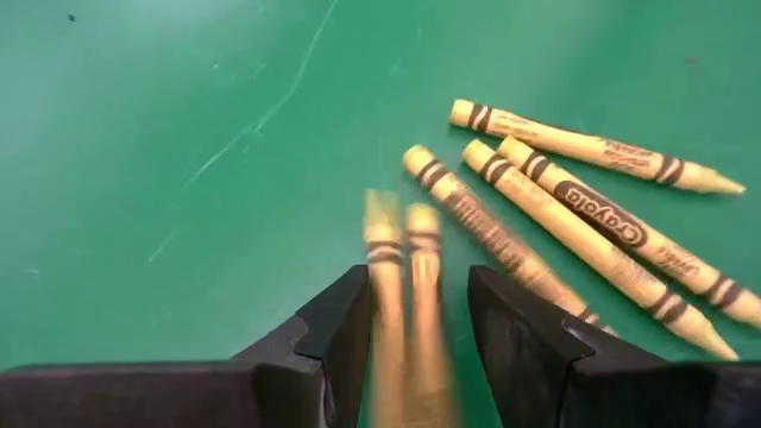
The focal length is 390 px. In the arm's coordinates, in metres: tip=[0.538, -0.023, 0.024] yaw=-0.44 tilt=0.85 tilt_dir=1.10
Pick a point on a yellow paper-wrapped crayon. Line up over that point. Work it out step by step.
Yellow paper-wrapped crayon: pixel (733, 299)
Going straight down, the gripper lands at: (417, 290)
Error right in the image: about 0.085 m
Error up in the image: about -0.005 m
Image right, in the arm's axes = (cos(yaw), sin(yaw)) = (cos(-0.44), sin(-0.44)) = (0.905, -0.426)
Image up, in the arm's axes = (-sin(yaw), cos(yaw)) = (0.426, 0.905)
Move = error right * image right + error up * image up = 0.085 * (0.905, -0.426) + (-0.005) * (0.426, 0.905) = (0.075, -0.041) m
Target = tip + move = (0.538, -0.023) + (0.075, -0.041) = (0.613, -0.064) m
Length of the move = sqrt(0.075^2 + (-0.041)^2) = 0.085 m
Already lined up (within 0.02 m)? 0.085 >= 0.02, so no
